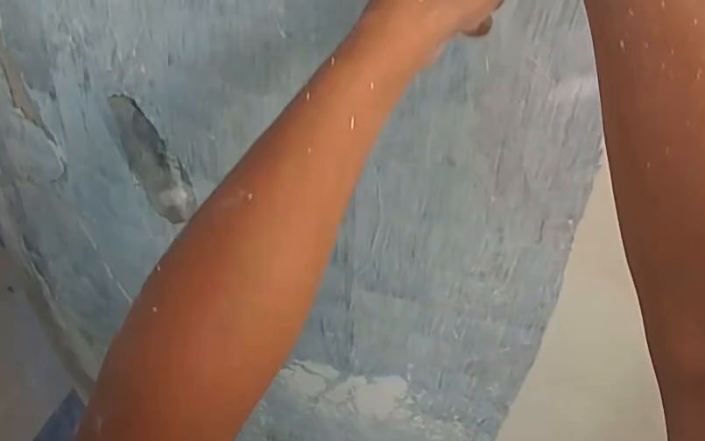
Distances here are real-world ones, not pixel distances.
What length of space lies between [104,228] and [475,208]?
24.81 inches

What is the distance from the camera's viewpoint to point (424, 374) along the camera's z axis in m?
0.716

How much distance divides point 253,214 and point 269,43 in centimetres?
30.5

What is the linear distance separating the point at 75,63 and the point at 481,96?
1.759 feet

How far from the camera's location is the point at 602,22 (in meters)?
0.208

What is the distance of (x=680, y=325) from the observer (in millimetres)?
192

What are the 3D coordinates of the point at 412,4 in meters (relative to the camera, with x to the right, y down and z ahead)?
(0.026, -0.101, 0.237)

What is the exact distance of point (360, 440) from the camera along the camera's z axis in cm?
91.4

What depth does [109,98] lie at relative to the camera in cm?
64.4

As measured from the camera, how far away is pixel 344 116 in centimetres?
23.7

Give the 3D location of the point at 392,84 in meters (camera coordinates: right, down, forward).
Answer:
(0.018, -0.062, 0.242)

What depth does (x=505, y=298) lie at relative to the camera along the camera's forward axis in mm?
566

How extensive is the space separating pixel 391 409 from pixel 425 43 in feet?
2.216

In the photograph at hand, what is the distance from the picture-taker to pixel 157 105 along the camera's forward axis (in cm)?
60.8

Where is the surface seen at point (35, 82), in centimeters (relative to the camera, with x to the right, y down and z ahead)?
(-49.4, -18.1, 70.0)

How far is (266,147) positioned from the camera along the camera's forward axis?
9.56 inches
